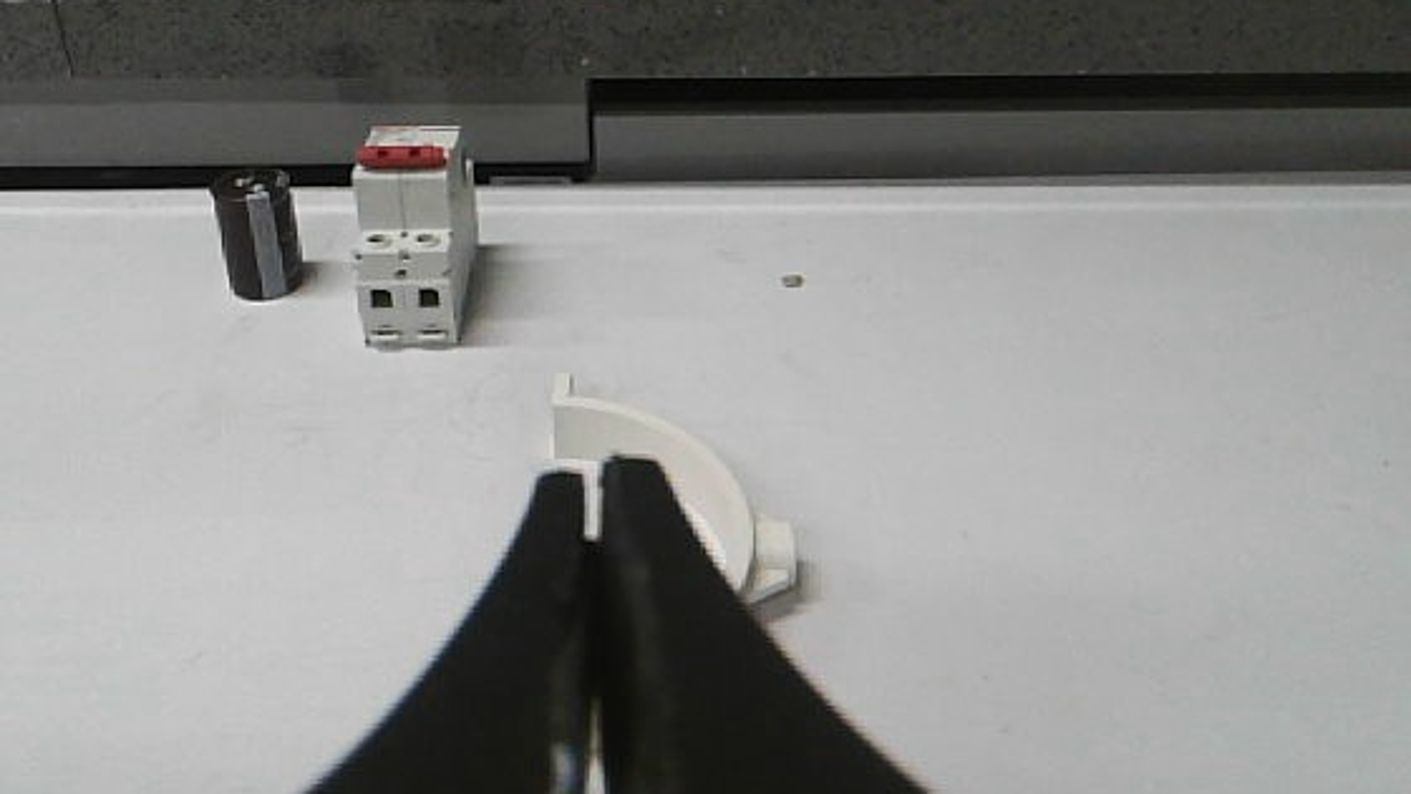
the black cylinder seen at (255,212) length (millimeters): 51
